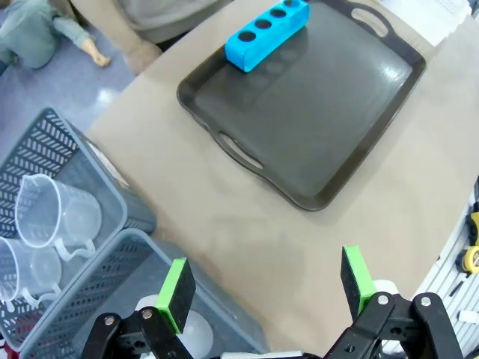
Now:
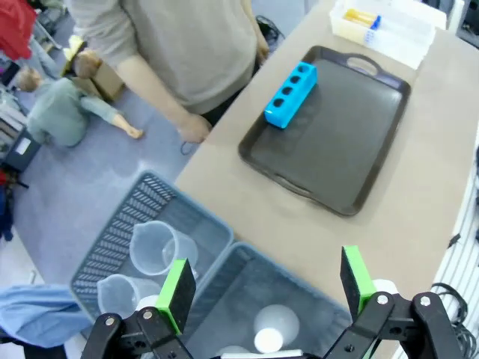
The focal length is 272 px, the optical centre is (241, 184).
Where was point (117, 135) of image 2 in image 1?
[84, 61]
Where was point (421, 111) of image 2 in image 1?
[432, 96]
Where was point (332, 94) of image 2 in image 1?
[323, 44]
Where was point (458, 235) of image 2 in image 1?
[439, 255]
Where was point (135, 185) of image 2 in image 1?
[35, 122]
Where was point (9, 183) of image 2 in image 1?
out of view
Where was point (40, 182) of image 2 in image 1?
[2, 103]
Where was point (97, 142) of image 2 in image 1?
[63, 66]
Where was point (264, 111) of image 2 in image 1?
[225, 44]
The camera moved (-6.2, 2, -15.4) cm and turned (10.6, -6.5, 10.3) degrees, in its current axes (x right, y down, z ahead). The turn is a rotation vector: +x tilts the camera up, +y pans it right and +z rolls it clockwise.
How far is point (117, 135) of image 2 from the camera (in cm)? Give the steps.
In image 1: (84, 61)
Lens distortion: too large to triangulate
Depth by eye ≈ 193.7 cm
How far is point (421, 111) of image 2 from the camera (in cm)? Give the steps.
In image 1: (432, 96)
Lens distortion: too large to triangulate
Depth by eye ≈ 55.5 cm
